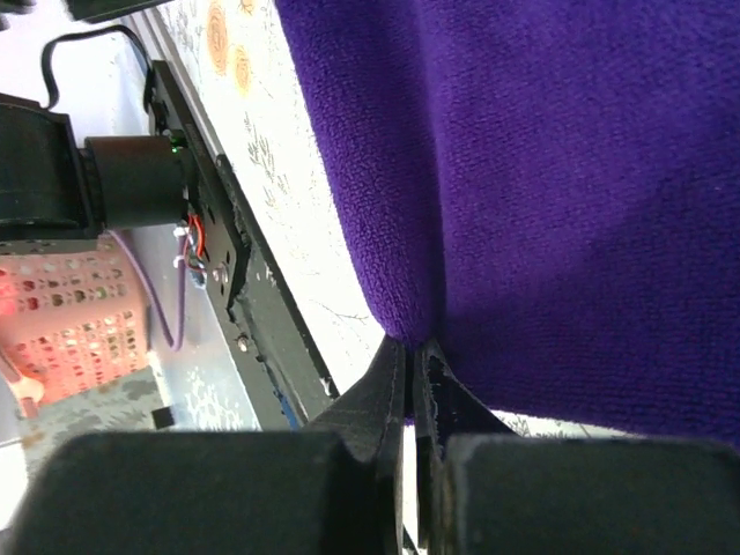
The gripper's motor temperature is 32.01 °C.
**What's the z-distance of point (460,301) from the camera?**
As far as I can tell, point (460,301) is 0.132 m from the camera.

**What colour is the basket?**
The basket is pink.

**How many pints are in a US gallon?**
There are 8 pints in a US gallon.

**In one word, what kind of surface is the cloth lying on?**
Table

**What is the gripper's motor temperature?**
The gripper's motor temperature is 32.01 °C.

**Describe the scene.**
A dark gripper is pinching the edge of a soft fabric spread over a pale, patterned surface. To the left are black mechanical parts with some wires. A plastic basket with holes in its sides sits beyond them.

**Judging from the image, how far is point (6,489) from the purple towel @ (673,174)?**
Going straight from point (6,489) to the purple towel @ (673,174) covers 2.603 m.

